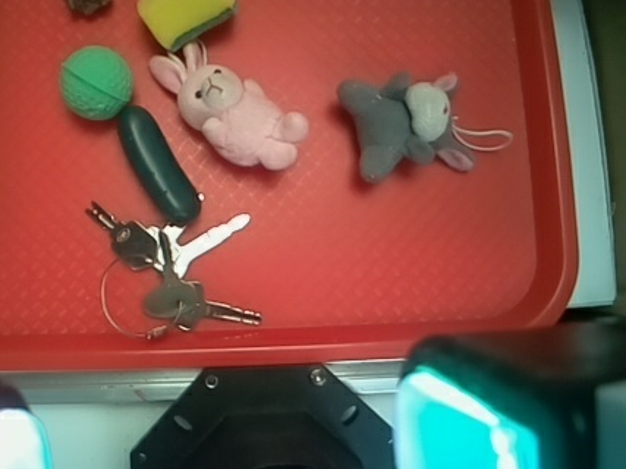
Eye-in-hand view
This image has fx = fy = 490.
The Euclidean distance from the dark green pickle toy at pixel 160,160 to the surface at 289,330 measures 12.3cm.
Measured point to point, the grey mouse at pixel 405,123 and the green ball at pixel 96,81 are 17.7cm apart.
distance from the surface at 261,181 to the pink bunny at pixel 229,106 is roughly 5.0cm
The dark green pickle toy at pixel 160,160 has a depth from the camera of 26.4cm.
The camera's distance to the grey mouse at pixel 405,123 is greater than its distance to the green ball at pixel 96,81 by 4.0cm.
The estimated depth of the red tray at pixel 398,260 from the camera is 30.1cm.
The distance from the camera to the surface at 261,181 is 28.8cm.
